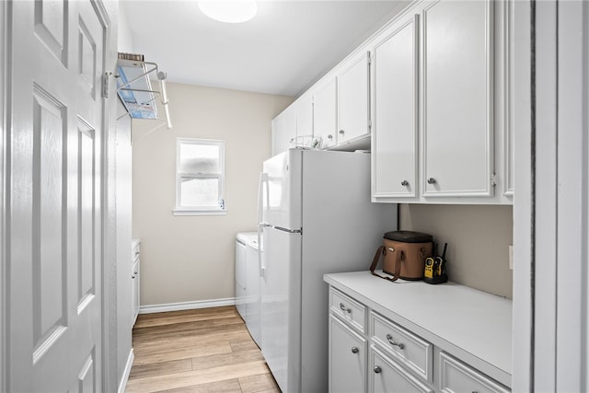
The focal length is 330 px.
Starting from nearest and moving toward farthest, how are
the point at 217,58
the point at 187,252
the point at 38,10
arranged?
the point at 38,10, the point at 217,58, the point at 187,252

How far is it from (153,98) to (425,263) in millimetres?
1915

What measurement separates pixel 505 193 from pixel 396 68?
3.20 feet

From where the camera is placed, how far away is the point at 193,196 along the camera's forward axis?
398 cm

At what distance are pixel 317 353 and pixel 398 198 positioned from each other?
3.60 ft

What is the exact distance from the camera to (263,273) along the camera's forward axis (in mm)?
2580

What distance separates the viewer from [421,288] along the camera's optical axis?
5.90 ft

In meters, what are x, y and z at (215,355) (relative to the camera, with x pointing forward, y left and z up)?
(2.77, 0.65, -1.32)

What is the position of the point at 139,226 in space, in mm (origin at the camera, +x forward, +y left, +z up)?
(3730, 1735, -340)

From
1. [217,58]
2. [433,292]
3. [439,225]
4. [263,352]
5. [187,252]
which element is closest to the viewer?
[433,292]

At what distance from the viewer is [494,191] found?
4.28ft

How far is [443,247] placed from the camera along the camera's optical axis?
2.05m

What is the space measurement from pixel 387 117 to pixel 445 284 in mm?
1019

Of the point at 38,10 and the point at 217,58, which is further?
the point at 217,58

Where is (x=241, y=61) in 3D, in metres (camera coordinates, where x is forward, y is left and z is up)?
(3.25, 0.52, 1.32)

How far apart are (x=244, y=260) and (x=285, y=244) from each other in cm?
146

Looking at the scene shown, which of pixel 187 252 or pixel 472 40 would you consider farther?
pixel 187 252

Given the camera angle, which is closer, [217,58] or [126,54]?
[126,54]

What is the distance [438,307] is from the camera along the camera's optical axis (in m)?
1.47

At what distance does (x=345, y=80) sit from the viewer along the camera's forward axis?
96.8 inches

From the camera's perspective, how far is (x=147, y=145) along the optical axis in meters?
3.74

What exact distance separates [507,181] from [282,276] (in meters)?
1.40

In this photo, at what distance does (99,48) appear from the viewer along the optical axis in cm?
115
